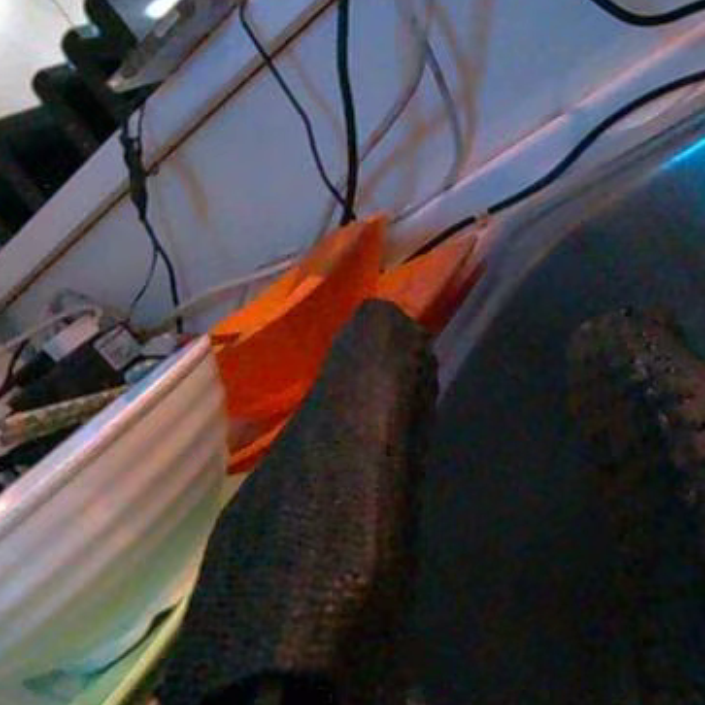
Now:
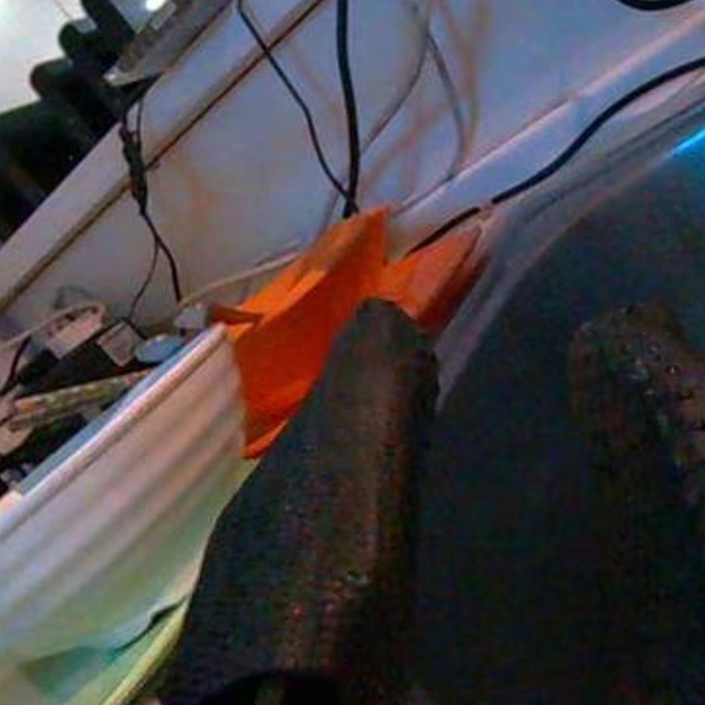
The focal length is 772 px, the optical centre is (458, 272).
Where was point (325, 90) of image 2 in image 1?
[324, 99]
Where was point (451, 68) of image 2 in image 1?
[449, 80]
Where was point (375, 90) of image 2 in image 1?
[374, 99]
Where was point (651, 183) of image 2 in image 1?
[644, 195]
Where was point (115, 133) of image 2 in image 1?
[116, 138]
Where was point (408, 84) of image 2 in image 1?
[407, 94]
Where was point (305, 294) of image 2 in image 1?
[303, 299]
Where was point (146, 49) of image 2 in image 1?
[148, 56]
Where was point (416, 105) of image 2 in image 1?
[414, 115]
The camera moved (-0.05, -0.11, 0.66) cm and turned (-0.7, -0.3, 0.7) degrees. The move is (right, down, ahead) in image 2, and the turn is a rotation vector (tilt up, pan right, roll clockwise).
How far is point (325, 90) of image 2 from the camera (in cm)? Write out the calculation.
Match in image 1: (324, 99)
Lens distortion: small
Corrected for the turn = (324, 99) rotated by (0.7, 0.3, -0.7) degrees = (326, 91)
Disparity in x = 326 - 325 = 1 px, too small to triangulate
Depth: about 57.8 cm
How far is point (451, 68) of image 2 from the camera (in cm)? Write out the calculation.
Match in image 1: (449, 80)
Lens distortion: small
Corrected for the turn = (449, 80) rotated by (0.7, 0.3, -0.7) degrees = (451, 70)
Disparity in y = 70 - 68 = 2 px, too small to triangulate
Depth: about 55.3 cm
